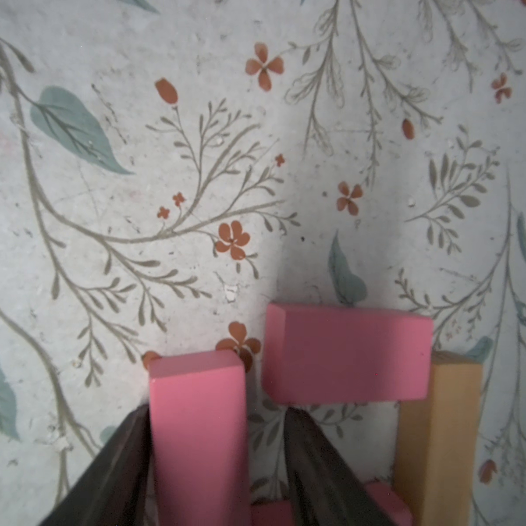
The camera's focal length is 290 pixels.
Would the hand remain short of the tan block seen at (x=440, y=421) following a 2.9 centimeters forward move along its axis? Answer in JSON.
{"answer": false}
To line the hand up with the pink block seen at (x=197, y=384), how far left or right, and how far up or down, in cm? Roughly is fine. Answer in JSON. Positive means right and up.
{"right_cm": -1, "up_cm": 2}
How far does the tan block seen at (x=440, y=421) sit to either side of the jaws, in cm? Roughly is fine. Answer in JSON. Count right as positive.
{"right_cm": 8}
